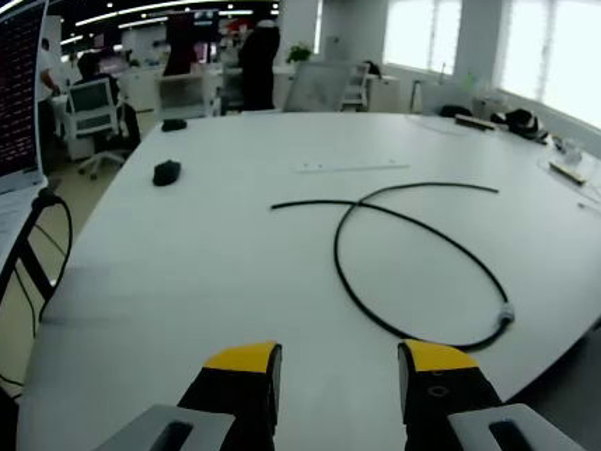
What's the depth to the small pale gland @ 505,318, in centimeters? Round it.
25
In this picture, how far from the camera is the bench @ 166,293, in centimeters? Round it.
28
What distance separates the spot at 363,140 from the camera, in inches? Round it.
21
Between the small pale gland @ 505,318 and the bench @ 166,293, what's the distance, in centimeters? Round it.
36
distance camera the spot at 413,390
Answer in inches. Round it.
3
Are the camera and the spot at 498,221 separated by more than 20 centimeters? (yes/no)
Yes.
